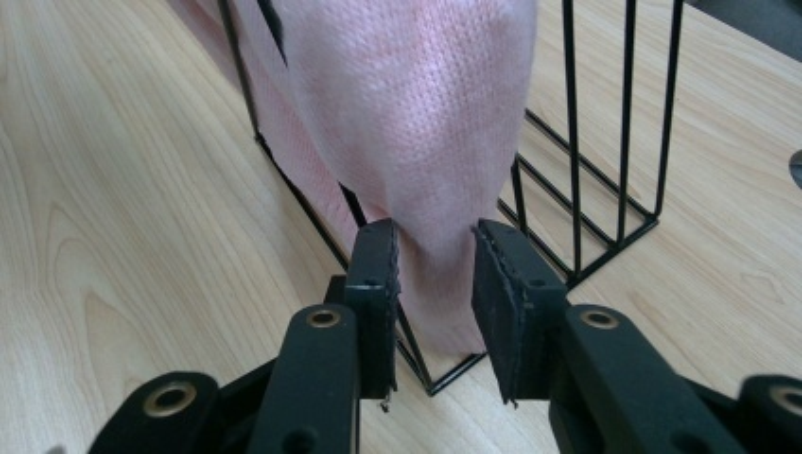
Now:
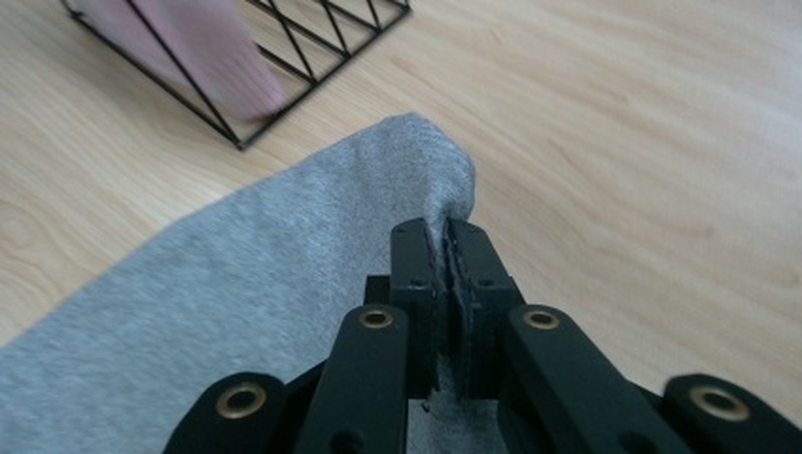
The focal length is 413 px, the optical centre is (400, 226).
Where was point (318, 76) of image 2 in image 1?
hidden
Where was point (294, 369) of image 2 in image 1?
out of view
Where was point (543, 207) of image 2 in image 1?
out of view
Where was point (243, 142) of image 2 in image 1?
[433, 383]
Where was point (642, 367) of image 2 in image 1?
out of view
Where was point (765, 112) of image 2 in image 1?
out of view
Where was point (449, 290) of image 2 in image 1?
on the gripper
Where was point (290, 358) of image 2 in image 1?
out of view
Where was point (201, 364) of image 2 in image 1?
out of view
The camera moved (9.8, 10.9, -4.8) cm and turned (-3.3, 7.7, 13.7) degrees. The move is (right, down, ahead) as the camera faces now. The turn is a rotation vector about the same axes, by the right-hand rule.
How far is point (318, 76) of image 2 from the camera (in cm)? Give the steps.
Match in image 1: hidden, so can't triangulate
Depth by eye ≈ 26.8 cm
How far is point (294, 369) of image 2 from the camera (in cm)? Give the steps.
Match in image 1: out of view, so can't triangulate
Depth by eye ≈ 18.2 cm
